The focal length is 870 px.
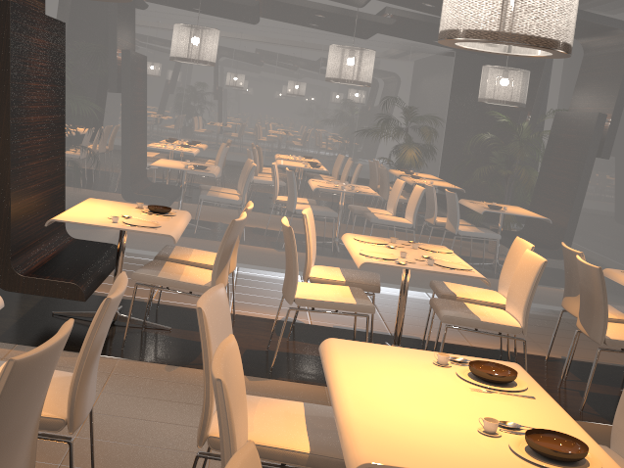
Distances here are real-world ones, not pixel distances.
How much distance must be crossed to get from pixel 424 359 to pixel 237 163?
4906 mm

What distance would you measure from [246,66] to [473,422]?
18.5 feet

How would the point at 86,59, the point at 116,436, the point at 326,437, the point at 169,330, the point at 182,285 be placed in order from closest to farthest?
the point at 326,437 < the point at 116,436 < the point at 182,285 < the point at 169,330 < the point at 86,59

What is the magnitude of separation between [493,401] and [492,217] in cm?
539

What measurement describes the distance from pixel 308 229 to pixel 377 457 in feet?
12.1

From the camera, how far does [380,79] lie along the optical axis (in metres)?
7.91

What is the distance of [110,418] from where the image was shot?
4.21 m

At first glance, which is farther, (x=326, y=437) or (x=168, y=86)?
(x=168, y=86)

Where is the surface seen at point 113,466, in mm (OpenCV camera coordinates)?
(-829, 958, 3720)

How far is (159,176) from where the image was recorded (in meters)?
7.93

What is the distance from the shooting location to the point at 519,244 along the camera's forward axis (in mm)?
6278

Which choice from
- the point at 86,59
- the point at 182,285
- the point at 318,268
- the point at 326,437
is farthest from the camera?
the point at 86,59

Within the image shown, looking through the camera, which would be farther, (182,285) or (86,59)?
(86,59)

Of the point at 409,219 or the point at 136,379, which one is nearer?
the point at 136,379

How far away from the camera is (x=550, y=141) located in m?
8.09

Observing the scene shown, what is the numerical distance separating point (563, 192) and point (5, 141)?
5.24 m

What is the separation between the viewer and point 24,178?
5.22 m

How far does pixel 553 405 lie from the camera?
299cm

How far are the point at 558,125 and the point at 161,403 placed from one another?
504cm

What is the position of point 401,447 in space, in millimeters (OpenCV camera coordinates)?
(231, 555, 2401)

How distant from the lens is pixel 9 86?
15.9ft

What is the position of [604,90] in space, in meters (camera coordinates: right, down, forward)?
(2.69, -1.32, 8.05)

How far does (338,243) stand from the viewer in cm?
811
